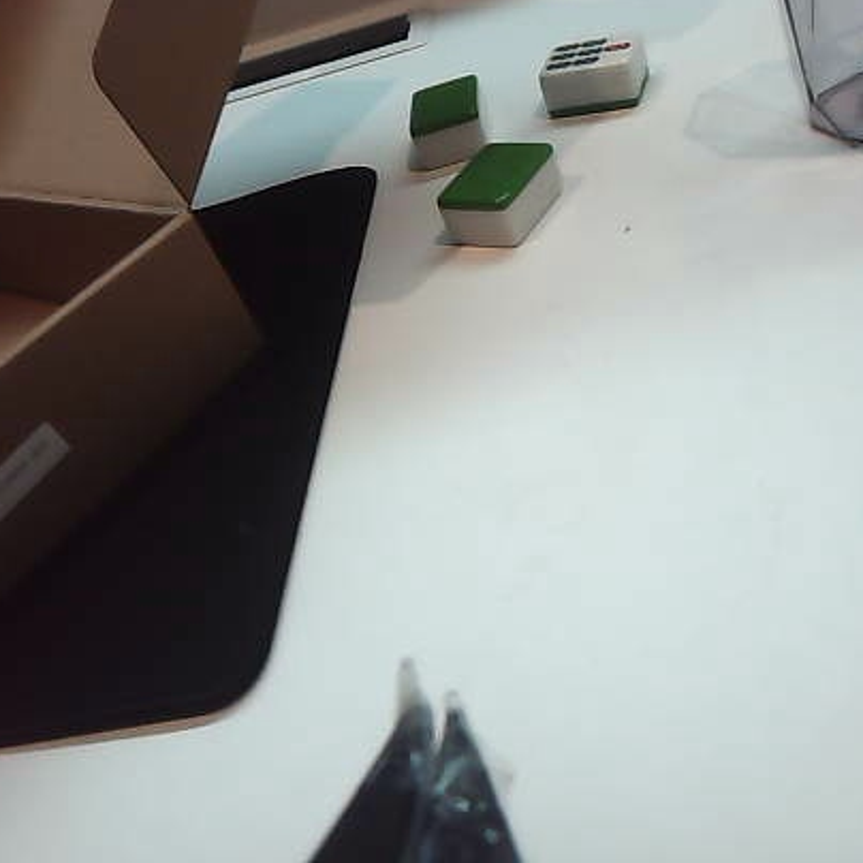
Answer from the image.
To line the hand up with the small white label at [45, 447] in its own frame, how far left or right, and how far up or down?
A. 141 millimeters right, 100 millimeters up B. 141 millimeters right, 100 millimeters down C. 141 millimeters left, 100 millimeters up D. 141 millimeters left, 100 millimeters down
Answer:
D
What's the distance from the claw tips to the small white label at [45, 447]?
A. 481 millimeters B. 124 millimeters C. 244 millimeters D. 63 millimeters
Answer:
C
